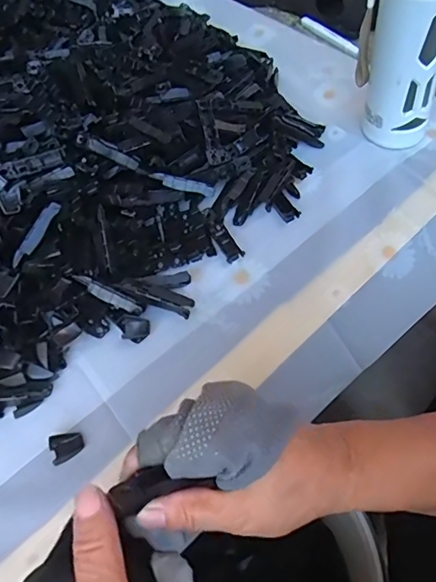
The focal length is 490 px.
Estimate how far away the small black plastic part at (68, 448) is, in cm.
36.5
